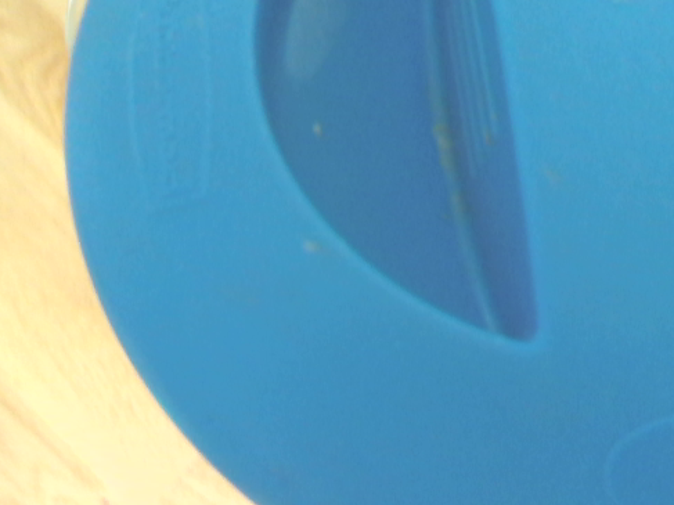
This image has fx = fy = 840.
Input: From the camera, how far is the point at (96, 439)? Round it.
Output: 16in
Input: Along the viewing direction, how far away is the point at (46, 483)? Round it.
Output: 16in
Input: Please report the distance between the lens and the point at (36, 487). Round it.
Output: 16in
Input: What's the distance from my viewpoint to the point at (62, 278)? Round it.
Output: 17in
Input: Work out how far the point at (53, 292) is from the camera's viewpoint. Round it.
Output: 17in
